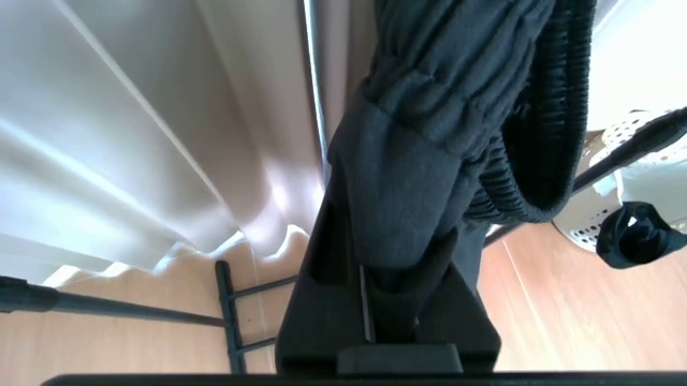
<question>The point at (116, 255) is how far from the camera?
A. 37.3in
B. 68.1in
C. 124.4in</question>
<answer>A</answer>
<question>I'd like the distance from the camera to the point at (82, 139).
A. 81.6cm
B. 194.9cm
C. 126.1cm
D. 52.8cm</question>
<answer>D</answer>
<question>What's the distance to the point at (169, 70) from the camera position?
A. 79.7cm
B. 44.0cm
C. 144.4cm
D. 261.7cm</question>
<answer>B</answer>
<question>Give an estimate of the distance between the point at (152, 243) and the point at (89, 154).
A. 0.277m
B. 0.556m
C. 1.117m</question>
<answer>B</answer>
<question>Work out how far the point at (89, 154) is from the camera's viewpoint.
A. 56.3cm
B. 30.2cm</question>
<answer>A</answer>
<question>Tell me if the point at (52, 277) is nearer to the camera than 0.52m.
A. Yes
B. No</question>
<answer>B</answer>
